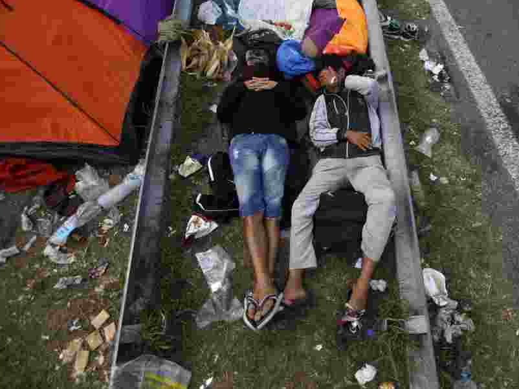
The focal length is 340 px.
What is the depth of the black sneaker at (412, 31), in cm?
541.0
